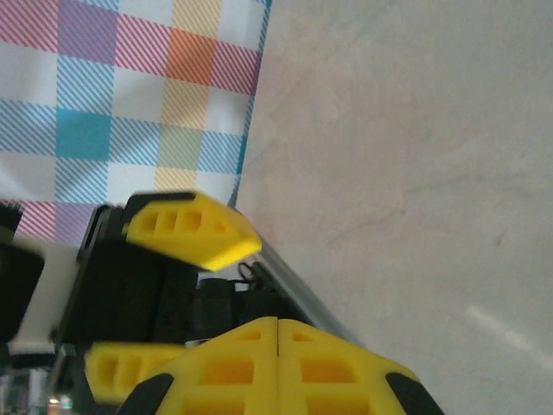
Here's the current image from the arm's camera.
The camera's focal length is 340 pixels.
[request] So which is further, the spot at pixel (x=140, y=246) or the spot at pixel (x=112, y=366)?
A: the spot at pixel (x=112, y=366)
B: the spot at pixel (x=140, y=246)
[reply] B: the spot at pixel (x=140, y=246)
[request] What's the camera depth reading for the spot at pixel (x=271, y=383)?
A: 28 mm
B: 60 mm
[reply] B: 60 mm
[request] Depth estimate for the spot at pixel (x=257, y=355), please.
A: 70 mm
B: 21 mm
C: 47 mm
D: 32 mm
[reply] A: 70 mm
[request] For this image, determine the depth of the spot at pixel (x=44, y=121).
A: 1853 mm
B: 860 mm
C: 586 mm
D: 1263 mm
[reply] C: 586 mm
